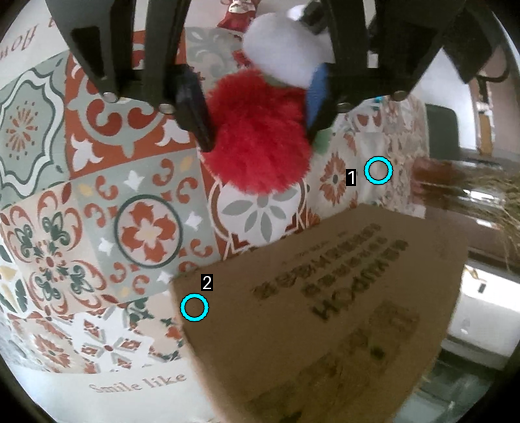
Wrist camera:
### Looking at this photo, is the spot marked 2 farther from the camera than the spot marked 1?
No.

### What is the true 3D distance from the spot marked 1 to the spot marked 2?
0.286 metres.

